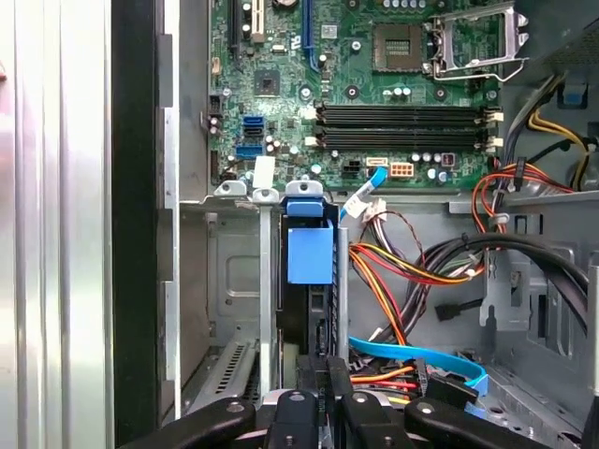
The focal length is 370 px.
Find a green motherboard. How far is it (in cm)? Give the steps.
Position in the image: (319, 103)
Opposite edges: (211, 94), (497, 94)
Size in pixels = 497 - 211 = 286 px
Actual size ≈ 24.4 cm
Distance = focal length · actual size / size in pixels = 370 · 24.4 / 286 = 31.6 cm
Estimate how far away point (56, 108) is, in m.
0.33
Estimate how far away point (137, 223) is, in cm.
15.9
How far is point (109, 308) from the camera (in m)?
0.34
